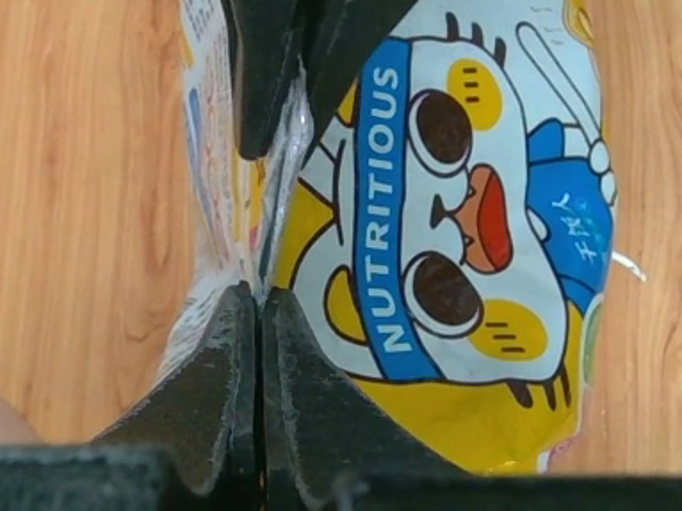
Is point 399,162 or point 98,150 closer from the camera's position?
point 399,162

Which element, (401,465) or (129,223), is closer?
(401,465)

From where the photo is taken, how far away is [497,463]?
19.1cm

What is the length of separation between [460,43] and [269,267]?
0.131 metres

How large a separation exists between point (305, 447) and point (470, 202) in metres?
0.165

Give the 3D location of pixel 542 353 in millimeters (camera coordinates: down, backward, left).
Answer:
(26, -215, -53)

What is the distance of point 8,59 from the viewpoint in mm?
504

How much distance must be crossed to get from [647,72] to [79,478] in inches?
16.11

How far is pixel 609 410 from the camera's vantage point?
376 millimetres

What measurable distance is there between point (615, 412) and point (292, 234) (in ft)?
0.805

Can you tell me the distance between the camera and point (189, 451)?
0.247 ft

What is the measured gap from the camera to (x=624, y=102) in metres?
0.395

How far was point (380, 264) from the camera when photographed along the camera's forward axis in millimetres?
208

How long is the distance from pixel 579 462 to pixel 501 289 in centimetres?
18.2

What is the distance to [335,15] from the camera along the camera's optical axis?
4.71 inches

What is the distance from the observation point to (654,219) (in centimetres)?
38.3

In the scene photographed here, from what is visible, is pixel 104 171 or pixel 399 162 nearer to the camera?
pixel 399 162

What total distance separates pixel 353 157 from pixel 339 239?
0.073 ft

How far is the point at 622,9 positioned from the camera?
401mm

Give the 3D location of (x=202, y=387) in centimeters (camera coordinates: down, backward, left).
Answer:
(1.6, -9.4, 1.7)

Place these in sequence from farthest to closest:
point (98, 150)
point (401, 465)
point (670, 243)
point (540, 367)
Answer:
point (98, 150), point (670, 243), point (540, 367), point (401, 465)

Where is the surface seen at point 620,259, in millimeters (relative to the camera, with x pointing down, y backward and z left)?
(1, -384, -133)

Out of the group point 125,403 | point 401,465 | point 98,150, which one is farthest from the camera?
point 98,150
